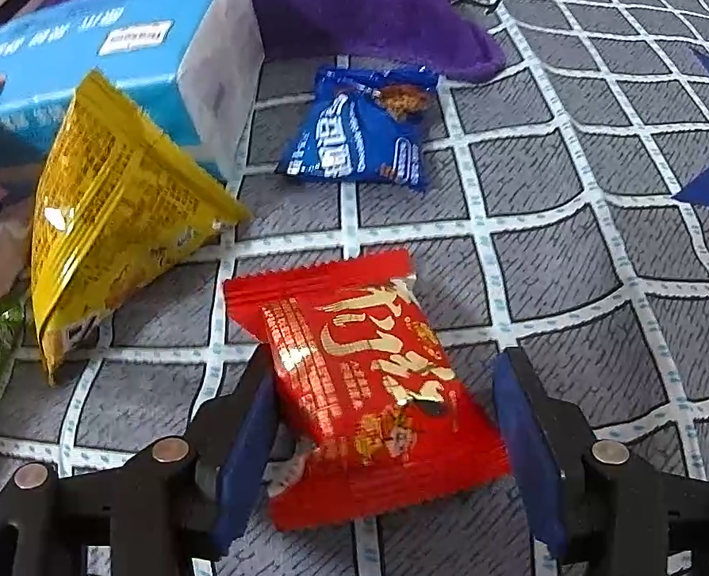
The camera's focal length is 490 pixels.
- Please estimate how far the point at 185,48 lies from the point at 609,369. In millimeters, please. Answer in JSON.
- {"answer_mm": 159}
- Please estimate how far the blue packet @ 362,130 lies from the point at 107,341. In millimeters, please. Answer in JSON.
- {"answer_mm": 113}
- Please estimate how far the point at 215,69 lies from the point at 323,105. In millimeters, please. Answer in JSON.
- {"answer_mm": 43}
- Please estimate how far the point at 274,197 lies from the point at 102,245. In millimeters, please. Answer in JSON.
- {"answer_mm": 65}
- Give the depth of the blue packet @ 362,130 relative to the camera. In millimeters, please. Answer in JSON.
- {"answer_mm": 163}
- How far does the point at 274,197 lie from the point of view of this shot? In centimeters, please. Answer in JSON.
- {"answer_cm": 17}
